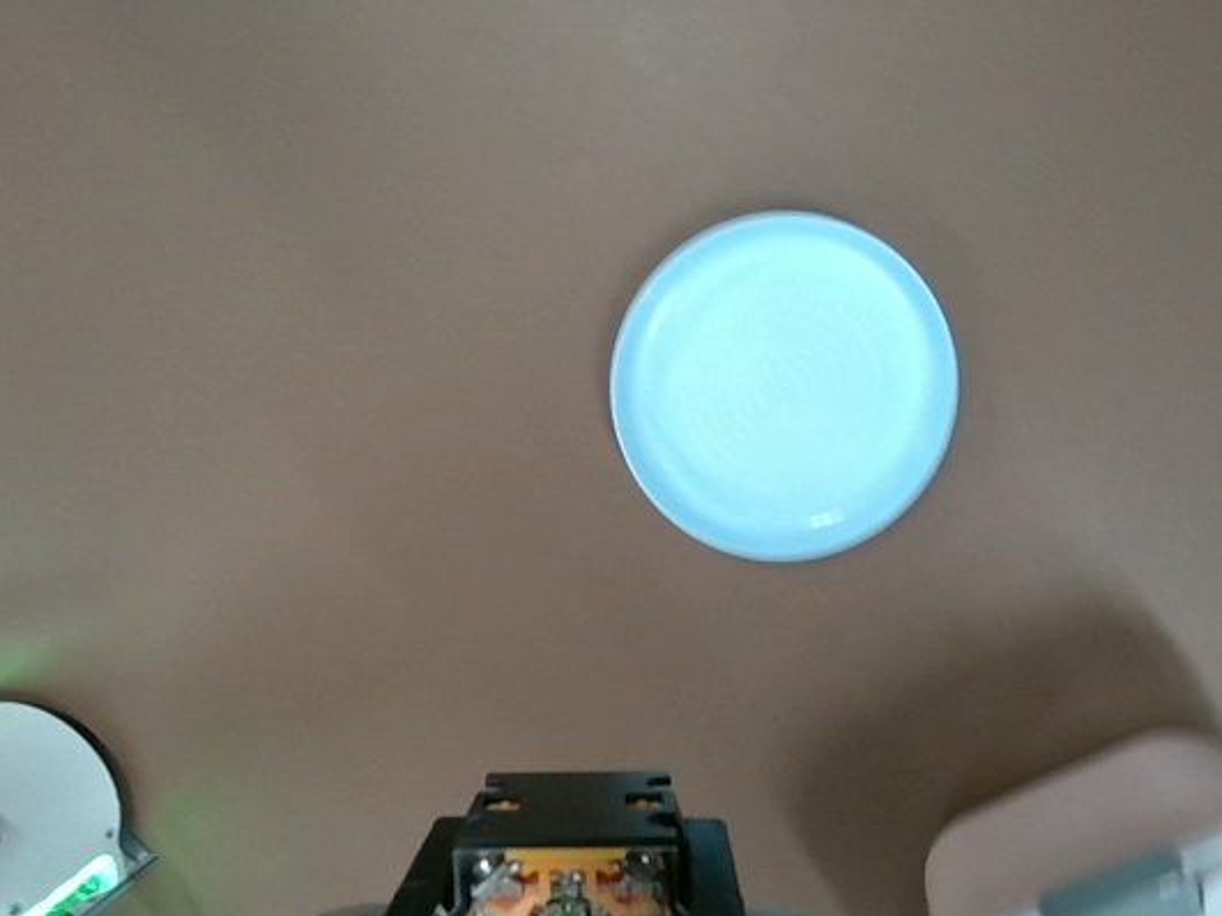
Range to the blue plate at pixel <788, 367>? About 49.4 centimetres.
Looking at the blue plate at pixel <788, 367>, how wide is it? About 18.5 centimetres.
